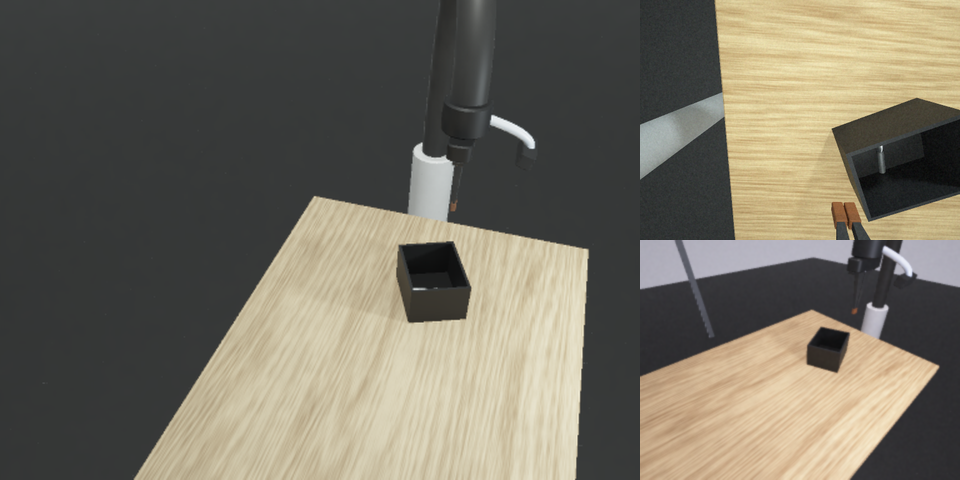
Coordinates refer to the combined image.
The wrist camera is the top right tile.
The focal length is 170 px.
Aligning the TCP with the bin requires a shift to the right.
To grasp the drill bit, the jaws have to slide right.
Measured along the approach axis, the fingertips are short of the bin by 12.1 centimeters.
To be level with the drill bit, the gripper must still advance 11.1 centimeters.
